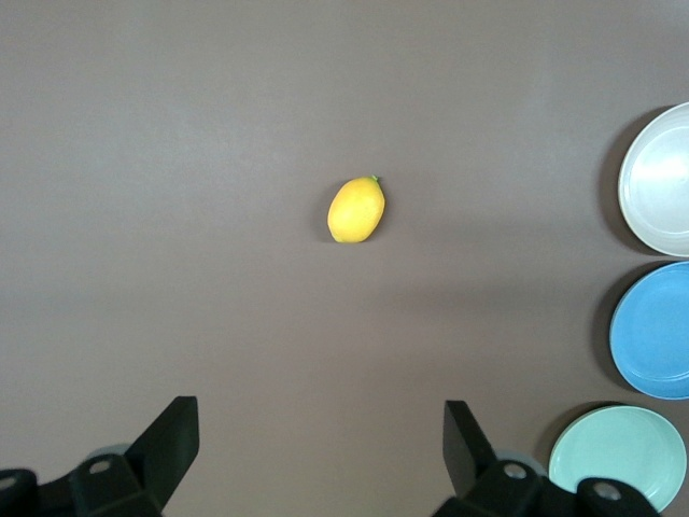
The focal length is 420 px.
Q1. Is the breadth of the lemon at 355,212 smaller than 10 cm?
A1. yes

Q2. Guess how far the blue plate at 649,329 is from the lens. Tell me briefly.
A2. From the lens, the blue plate at 649,329 is about 58.3 cm away.

Q3. Range to the lemon at 355,212? Tell me briefly.
A3. Looking through the camera, the lemon at 355,212 is about 50.3 cm away.

